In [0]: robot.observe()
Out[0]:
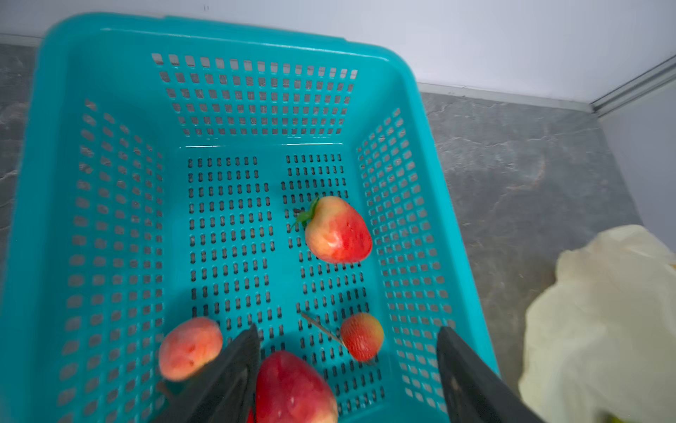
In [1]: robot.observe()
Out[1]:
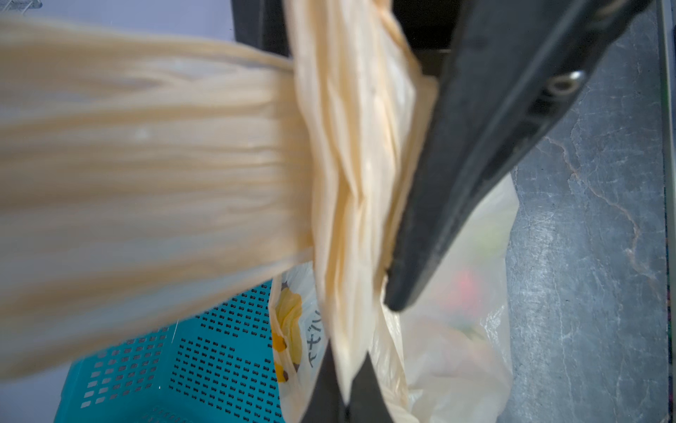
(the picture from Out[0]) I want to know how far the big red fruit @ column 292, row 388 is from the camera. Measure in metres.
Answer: 0.188 m
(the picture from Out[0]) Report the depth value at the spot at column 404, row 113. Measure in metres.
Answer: 0.221 m
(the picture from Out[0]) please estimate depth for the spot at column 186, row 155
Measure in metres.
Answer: 0.243 m
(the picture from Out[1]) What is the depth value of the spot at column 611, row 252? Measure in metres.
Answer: 0.276 m
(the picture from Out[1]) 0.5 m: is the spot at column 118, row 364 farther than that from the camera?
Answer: No
